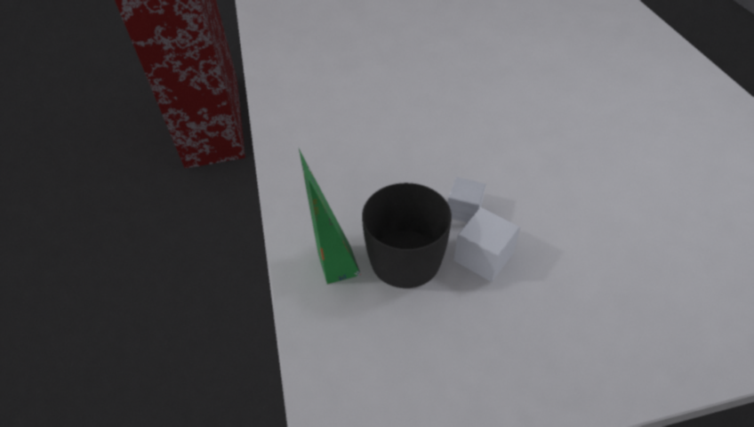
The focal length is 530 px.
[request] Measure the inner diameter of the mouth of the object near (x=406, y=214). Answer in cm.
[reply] 9.8
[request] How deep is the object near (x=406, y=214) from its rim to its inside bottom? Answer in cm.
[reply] 8.1
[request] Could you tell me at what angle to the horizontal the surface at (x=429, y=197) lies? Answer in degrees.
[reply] 89
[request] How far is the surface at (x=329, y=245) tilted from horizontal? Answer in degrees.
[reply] 90
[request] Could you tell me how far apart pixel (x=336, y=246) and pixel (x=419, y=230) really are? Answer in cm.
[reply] 13.5
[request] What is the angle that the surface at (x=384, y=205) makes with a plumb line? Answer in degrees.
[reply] 3
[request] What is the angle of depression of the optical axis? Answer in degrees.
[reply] 49
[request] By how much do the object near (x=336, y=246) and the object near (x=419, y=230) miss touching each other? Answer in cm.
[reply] 1.6
